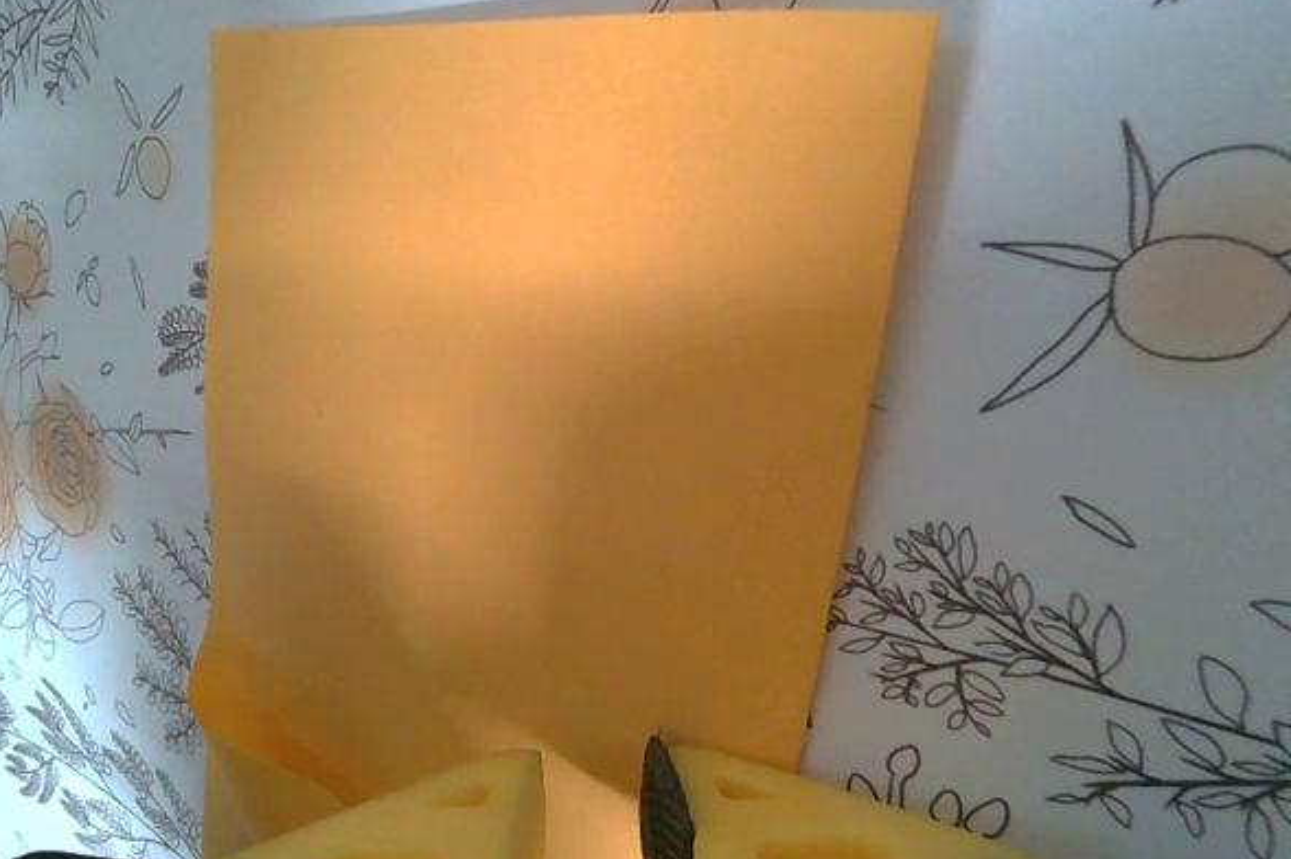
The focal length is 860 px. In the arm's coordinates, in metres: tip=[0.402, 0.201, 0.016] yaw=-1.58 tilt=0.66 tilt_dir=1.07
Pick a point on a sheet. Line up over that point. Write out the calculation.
Sheet: pixel (546, 334)
Spot straight below the gripper: (623, 774)
Error right in the image ~ -0.007 m
Error up in the image ~ 0.050 m
Image right, in the arm's axes = (cos(yaw), sin(yaw)) = (cos(-1.58), sin(-1.58)) = (-0.009, -1.000)
Image up, in the arm's axes = (-sin(yaw), cos(yaw)) = (1.000, -0.009)
Move = error right * image right + error up * image up = -0.007 * (-0.009, -1.000) + 0.050 * (1.000, -0.009) = (0.050, 0.007) m
Goal = tip + move = (0.402, 0.201) + (0.050, 0.007) = (0.452, 0.208) m
Length of the move = sqrt(0.050**2 + 0.007**2) = 0.050 m
Lined up to begin with (within 0.02 m)? 0.050 >= 0.02, so no
